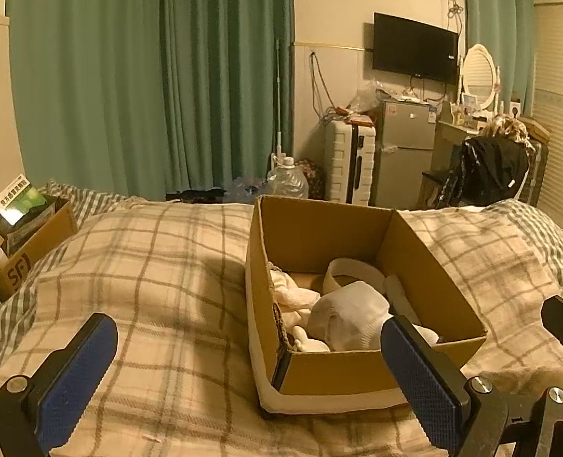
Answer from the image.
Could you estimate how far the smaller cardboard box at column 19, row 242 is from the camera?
Approx. 37.4 cm.

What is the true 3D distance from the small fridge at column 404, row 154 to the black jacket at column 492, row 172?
Approx. 77.5 cm.

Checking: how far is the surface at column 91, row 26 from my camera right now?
Approx. 93.5 cm.

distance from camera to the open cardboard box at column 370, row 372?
Approx. 20.7 cm.

